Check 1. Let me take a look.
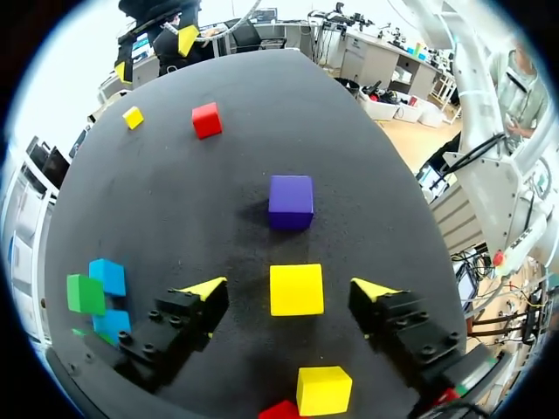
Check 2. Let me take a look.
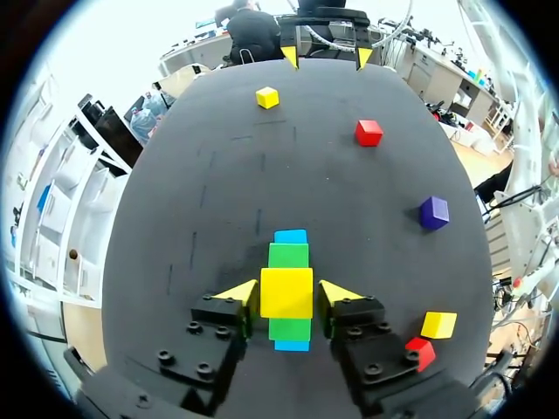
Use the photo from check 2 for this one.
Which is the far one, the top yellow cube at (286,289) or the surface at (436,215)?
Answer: The surface at (436,215).
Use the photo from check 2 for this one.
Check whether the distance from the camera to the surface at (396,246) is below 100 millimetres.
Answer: No.
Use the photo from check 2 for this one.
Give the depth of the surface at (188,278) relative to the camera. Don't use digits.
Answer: One hundred ninety-one millimetres.
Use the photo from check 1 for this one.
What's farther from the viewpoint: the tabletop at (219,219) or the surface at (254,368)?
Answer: The tabletop at (219,219).
